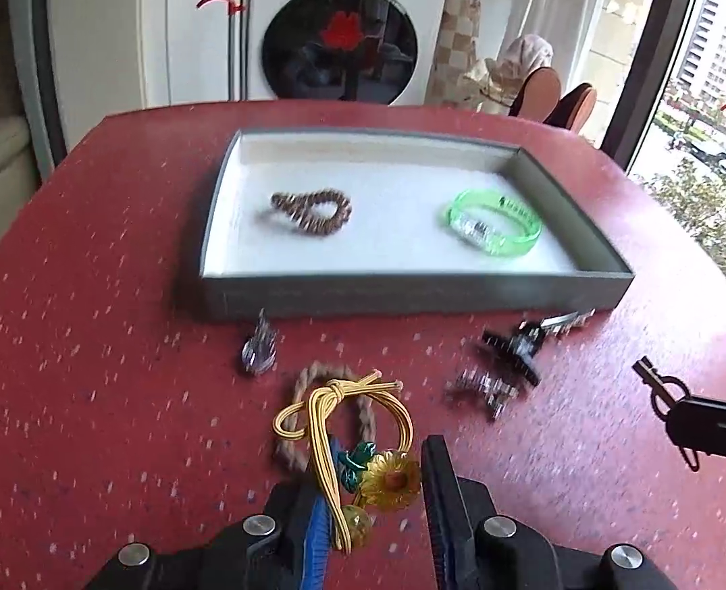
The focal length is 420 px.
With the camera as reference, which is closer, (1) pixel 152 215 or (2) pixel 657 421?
(2) pixel 657 421

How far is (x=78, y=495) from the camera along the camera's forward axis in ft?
0.479

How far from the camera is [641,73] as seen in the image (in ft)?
2.849

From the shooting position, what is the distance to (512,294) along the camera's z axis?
0.817 feet

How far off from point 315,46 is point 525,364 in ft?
4.154

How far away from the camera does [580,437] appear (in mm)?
197

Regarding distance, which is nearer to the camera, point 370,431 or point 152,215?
point 370,431

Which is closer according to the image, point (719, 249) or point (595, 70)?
point (595, 70)

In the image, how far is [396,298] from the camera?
237 millimetres

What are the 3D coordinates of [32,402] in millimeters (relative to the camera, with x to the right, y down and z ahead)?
(-190, 54, 176)

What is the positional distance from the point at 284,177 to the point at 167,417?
24.0 centimetres

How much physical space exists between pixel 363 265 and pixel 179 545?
20.0 cm

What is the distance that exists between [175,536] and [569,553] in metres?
0.154

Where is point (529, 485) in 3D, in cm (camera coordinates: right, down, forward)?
(8.1, 9.1, 17.6)

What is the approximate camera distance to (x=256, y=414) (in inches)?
7.58

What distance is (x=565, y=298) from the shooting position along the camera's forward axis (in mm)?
261

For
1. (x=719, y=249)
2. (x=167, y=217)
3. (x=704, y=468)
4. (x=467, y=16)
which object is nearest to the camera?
(x=704, y=468)

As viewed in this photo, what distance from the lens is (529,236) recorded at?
0.302 m

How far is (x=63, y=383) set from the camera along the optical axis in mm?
189

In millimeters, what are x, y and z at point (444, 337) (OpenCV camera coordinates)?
(48, 25, 242)

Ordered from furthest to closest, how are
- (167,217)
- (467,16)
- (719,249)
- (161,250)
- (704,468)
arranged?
(719,249)
(467,16)
(167,217)
(161,250)
(704,468)

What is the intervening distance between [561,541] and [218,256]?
0.250 m

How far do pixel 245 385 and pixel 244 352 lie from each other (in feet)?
0.057
